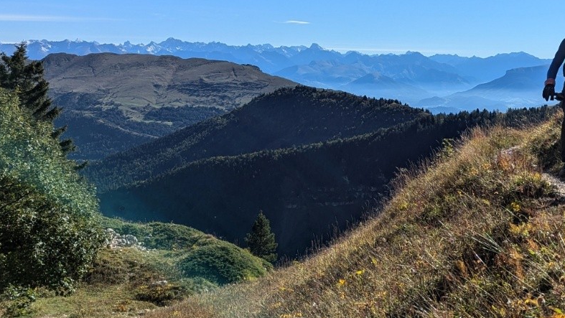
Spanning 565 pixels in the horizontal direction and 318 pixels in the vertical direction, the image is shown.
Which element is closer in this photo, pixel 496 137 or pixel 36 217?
pixel 496 137

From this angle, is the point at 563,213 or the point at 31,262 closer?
the point at 563,213

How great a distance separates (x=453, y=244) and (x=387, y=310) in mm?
1650

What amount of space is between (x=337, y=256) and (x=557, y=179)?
201 inches

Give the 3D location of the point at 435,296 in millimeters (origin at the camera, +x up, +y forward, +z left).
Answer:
(-1410, 4842, -1583)

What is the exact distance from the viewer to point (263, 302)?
1182 cm

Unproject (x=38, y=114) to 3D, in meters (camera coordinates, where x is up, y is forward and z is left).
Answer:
(3.99, 49.15, 20.66)

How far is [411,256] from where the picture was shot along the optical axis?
694cm

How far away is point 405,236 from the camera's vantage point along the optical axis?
8.81m

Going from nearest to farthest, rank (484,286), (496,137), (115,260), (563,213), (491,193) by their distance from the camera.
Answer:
(484,286) < (563,213) < (491,193) < (496,137) < (115,260)

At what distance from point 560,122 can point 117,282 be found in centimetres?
2625

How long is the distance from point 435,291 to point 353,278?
3.34m

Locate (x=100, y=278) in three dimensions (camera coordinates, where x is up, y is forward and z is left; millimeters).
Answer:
(-6787, 31169, 9887)

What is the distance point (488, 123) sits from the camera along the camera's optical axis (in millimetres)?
18023

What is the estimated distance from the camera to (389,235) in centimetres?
997

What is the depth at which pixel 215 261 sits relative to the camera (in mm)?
45883

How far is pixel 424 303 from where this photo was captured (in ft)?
15.9

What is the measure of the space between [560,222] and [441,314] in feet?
8.66

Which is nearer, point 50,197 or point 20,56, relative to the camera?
point 50,197

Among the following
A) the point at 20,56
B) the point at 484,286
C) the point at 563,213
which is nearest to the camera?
the point at 484,286

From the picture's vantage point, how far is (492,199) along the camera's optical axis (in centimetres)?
783

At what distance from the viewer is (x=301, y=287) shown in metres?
10.6

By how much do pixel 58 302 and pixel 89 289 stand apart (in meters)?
5.21
